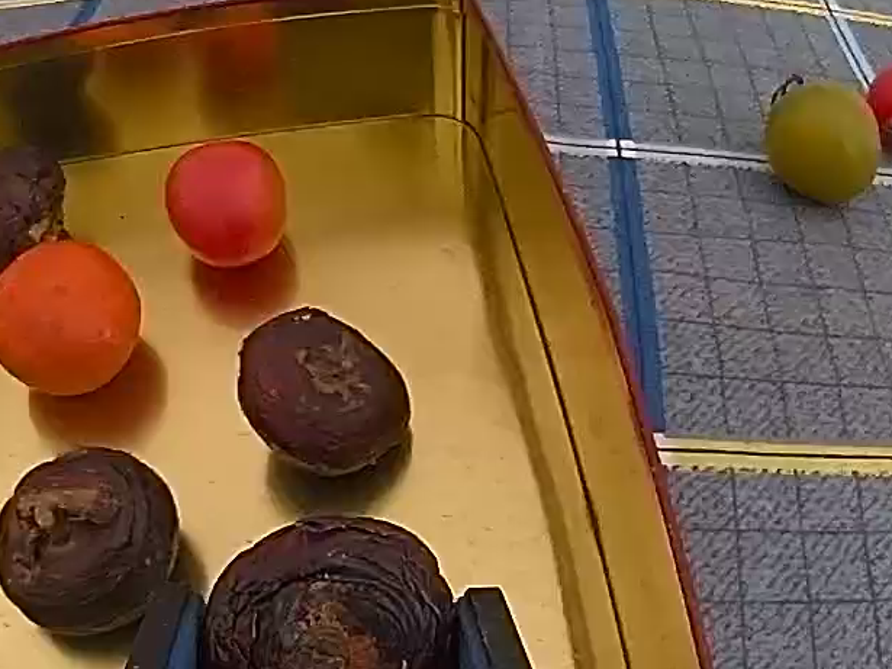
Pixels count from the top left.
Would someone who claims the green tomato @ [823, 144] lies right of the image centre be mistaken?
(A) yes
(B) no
(B) no
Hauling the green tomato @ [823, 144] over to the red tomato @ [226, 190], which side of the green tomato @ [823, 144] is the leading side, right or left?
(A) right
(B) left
(B) left
